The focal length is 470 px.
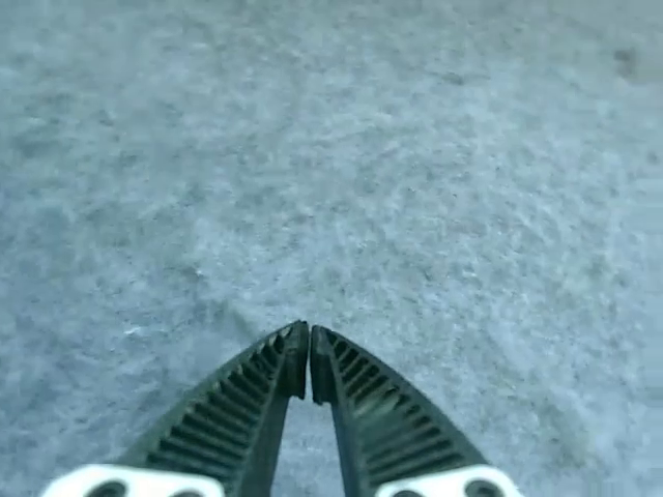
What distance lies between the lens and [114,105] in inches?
7.16

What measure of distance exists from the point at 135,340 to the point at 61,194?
0.197 feet

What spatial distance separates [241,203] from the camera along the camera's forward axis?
17.4cm

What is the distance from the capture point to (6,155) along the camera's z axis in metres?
0.17

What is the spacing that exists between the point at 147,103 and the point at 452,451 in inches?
6.61

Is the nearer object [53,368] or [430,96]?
[53,368]

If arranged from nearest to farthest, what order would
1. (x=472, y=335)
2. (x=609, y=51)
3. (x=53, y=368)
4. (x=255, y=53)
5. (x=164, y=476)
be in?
(x=164, y=476)
(x=53, y=368)
(x=472, y=335)
(x=255, y=53)
(x=609, y=51)

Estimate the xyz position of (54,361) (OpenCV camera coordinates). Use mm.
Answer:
(-89, 35, 144)

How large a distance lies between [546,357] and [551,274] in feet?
0.11

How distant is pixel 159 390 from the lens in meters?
0.14

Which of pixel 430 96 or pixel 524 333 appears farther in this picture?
pixel 430 96

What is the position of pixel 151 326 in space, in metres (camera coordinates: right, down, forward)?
(-0.062, 0.025, 0.152)

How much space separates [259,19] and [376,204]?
0.10m

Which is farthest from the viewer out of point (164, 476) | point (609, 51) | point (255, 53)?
point (609, 51)

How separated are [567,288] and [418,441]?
0.12 metres

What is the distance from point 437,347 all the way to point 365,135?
0.297ft

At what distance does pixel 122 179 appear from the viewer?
0.559ft

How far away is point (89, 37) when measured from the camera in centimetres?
19.2

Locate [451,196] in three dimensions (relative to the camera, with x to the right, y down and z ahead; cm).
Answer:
(4.4, -2.1, 18.9)

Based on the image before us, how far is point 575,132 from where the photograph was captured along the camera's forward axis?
0.21m

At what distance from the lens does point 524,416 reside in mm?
160

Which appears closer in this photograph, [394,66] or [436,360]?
[436,360]

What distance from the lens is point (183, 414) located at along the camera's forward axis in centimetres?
9.0
